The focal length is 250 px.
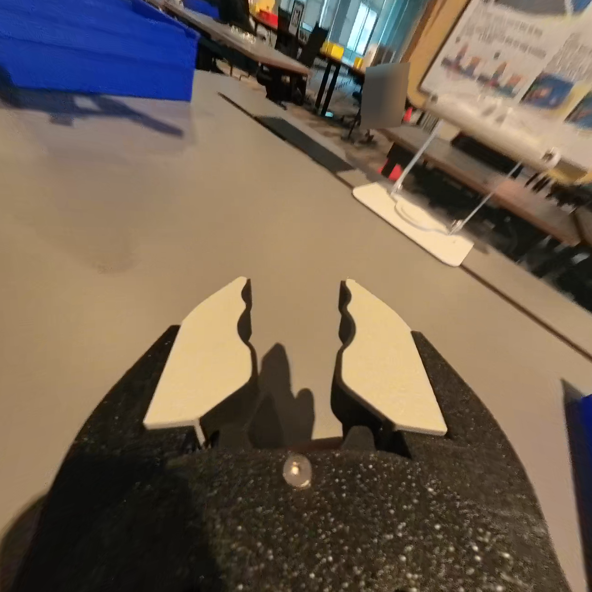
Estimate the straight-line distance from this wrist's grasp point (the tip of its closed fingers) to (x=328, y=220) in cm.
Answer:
25.2

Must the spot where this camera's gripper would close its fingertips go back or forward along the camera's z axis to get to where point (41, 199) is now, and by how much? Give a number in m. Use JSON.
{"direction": "forward", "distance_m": 0.082}

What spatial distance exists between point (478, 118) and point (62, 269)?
22.25 inches

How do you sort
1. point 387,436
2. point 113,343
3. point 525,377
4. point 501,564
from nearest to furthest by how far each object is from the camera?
point 501,564 < point 387,436 < point 113,343 < point 525,377

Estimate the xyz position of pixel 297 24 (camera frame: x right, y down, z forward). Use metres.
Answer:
(0.018, -3.482, 3.189)

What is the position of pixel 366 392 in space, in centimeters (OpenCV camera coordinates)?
(1.9, 2.6, 6.7)

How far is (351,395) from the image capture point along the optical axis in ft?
0.222

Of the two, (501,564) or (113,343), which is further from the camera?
(113,343)

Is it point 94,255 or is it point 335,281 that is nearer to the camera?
point 94,255

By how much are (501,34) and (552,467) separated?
1.796 ft

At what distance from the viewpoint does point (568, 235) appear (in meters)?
1.179

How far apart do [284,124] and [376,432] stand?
707 millimetres

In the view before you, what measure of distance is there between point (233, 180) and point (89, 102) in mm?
250

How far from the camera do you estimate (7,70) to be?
31.6cm

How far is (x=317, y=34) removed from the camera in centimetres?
253.9

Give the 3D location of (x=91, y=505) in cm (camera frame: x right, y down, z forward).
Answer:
(-3.9, 3.9, 4.7)

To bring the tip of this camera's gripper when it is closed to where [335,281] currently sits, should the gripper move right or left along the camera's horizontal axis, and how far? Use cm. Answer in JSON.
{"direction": "right", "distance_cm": 4.6}

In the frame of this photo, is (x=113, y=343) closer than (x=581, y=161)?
Yes

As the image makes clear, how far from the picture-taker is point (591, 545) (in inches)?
7.11

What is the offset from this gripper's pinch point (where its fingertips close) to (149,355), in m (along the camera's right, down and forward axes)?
(-0.045, 0.029, -0.065)

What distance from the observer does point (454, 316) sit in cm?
31.2

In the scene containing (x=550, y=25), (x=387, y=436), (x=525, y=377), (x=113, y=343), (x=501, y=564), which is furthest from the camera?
(x=550, y=25)

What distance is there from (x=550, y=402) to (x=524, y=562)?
33.2 centimetres

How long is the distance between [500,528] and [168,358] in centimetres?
8.5

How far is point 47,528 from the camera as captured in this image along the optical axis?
0.144 feet

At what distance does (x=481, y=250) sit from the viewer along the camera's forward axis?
487 millimetres

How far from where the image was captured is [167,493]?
4.5 cm
